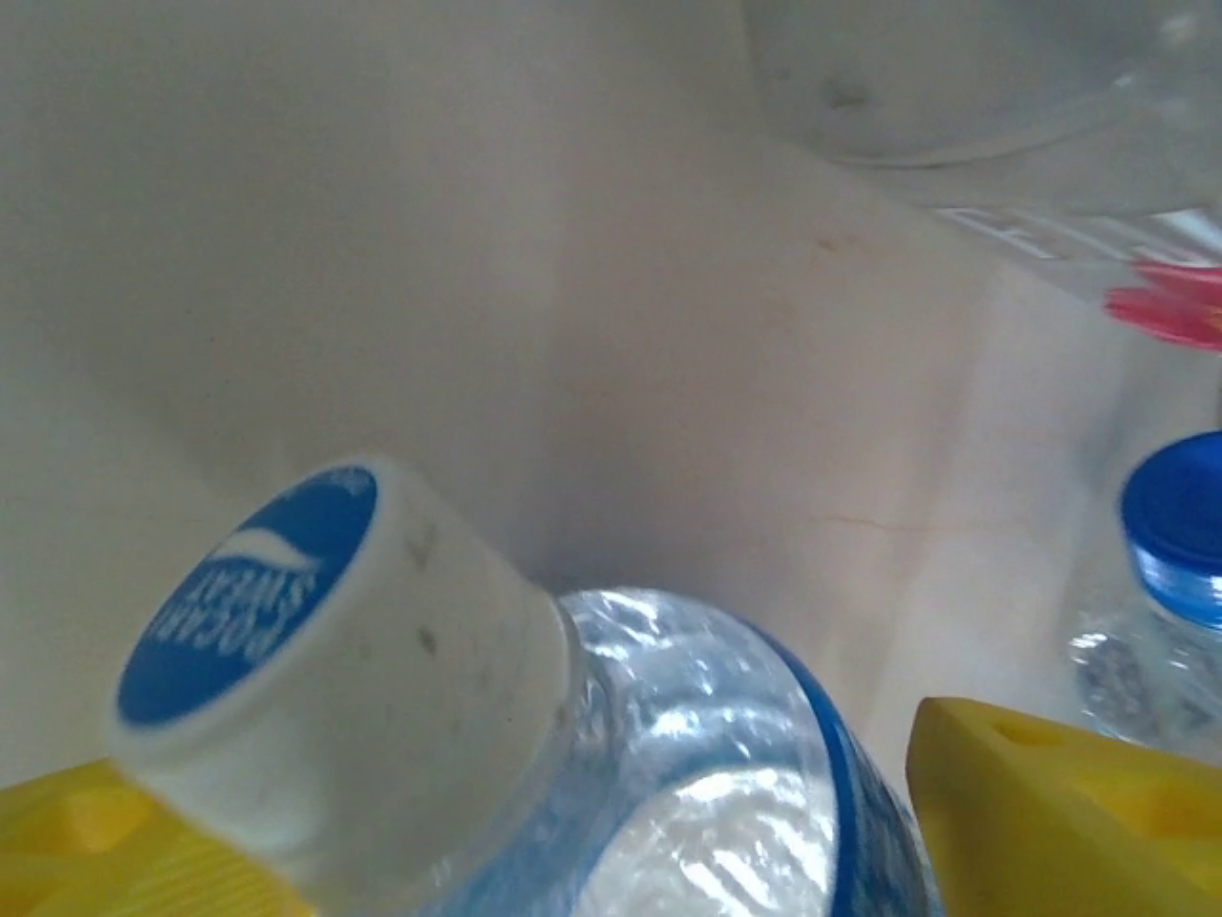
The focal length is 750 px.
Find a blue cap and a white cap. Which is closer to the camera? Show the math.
Blue cap: pixel (1173, 491), depth ~ 12.7 cm
White cap: pixel (384, 746), depth ~ 6.0 cm
Compare the depths: 6.0 < 12.7
Closer: white cap
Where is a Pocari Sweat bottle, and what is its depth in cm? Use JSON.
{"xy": [422, 734], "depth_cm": 6.2}
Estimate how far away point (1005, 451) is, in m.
0.14
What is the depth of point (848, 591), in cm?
13.3
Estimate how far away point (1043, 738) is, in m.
0.08
